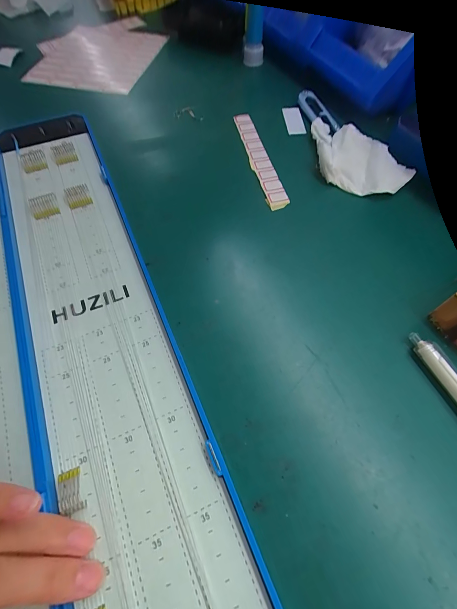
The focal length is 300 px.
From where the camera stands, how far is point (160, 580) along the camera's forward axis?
0.461 ft

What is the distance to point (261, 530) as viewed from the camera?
15.4 cm

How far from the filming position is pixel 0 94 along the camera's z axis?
17.37 inches

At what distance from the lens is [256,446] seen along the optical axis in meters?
0.173

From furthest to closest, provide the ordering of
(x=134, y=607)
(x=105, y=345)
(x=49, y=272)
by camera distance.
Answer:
1. (x=49, y=272)
2. (x=105, y=345)
3. (x=134, y=607)

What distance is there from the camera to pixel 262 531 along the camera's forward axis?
15.4 cm

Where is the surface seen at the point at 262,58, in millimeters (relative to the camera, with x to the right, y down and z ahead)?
(42, -298, 365)

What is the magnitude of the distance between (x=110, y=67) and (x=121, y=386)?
439mm

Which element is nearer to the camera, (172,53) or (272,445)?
(272,445)

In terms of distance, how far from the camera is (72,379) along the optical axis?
0.613 feet

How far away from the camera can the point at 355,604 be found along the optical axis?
5.54 inches

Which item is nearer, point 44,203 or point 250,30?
point 44,203

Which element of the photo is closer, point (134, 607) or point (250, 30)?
point (134, 607)

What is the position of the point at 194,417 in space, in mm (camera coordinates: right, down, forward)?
(-20, 66, 175)

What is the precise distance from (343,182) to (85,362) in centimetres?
25.0

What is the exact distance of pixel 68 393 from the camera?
0.182m

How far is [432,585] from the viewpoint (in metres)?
0.144

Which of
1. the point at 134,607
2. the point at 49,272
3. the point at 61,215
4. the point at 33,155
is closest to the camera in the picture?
the point at 134,607

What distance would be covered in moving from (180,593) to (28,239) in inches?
9.95

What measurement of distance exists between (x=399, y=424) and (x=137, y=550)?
0.157 meters

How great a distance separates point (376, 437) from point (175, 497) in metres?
0.117

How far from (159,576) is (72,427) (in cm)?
8.7

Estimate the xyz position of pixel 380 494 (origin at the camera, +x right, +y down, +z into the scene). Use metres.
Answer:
(0.081, 0.101, 0.161)
